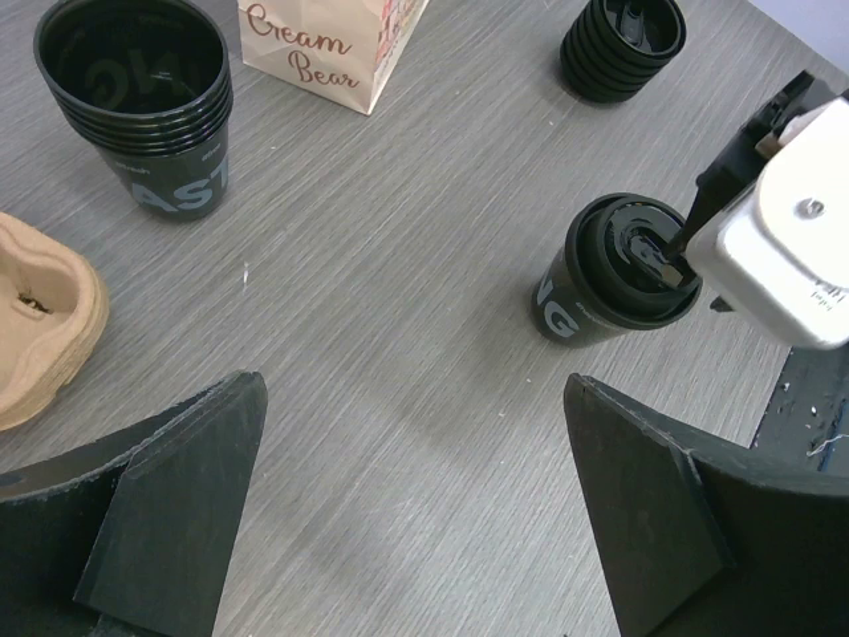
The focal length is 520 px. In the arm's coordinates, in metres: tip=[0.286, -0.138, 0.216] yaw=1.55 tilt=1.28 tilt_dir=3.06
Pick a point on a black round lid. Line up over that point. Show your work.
Black round lid: at (624, 239)
Spot straight below the gripper: (355, 471)
Error right in the picture: about 0.144 m
Error up in the picture: about 0.121 m
Picture right, in the arm's axes = (cos(yaw), sin(yaw)) = (cos(1.55), sin(1.55)) = (0.021, 1.000)
Picture up, in the arm's axes = (-sin(yaw), cos(yaw)) = (-1.000, 0.021)
Move = error right * picture right + error up * picture up = 0.144 * (0.021, 1.000) + 0.121 * (-1.000, 0.021) = (-0.118, 0.147) m
Target = tip + move = (0.286, -0.138) + (-0.118, 0.147) = (0.168, 0.009) m
Length of the move = sqrt((-0.118)^2 + 0.147^2) = 0.189 m
Lined up to begin with (within 0.02 m)? 0.189 >= 0.02, so no
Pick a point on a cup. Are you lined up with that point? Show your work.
Cup: at (134, 69)
Spot straight below the gripper: (355, 471)
Error right in the picture: about -0.149 m
Error up in the picture: about 0.220 m
Picture right, in the arm's axes = (cos(yaw), sin(yaw)) = (cos(1.55), sin(1.55)) = (0.021, 1.000)
Picture up, in the arm's axes = (-sin(yaw), cos(yaw)) = (-1.000, 0.021)
Move = error right * picture right + error up * picture up = -0.149 * (0.021, 1.000) + 0.220 * (-1.000, 0.021) = (-0.223, -0.144) m
Target = tip + move = (0.286, -0.138) + (-0.223, -0.144) = (0.063, -0.282) m
Length of the move = sqrt((-0.223)^2 + (-0.144)^2) = 0.265 m
Lined up (within 0.02 m)? 0.265 >= 0.02, so no
